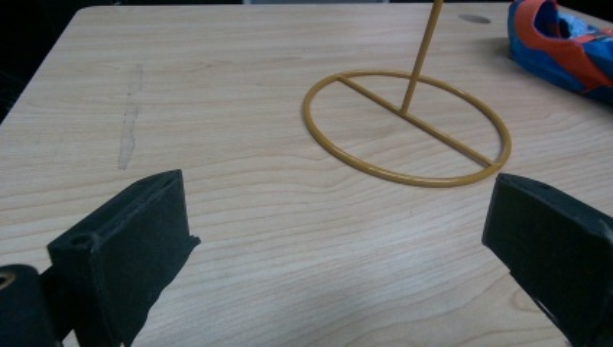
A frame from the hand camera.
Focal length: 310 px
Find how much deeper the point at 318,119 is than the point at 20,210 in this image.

Roughly 3.2 inches.

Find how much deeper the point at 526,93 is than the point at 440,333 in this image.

Roughly 6.9 inches.

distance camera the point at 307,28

About 15.6 inches from the camera.

